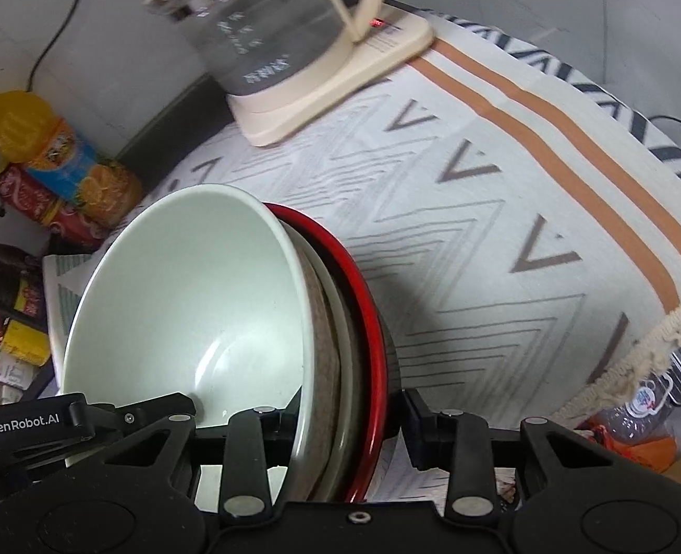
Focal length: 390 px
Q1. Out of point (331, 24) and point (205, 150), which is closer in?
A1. point (331, 24)

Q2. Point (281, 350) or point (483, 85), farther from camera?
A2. point (483, 85)

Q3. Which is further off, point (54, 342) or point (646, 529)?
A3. point (54, 342)

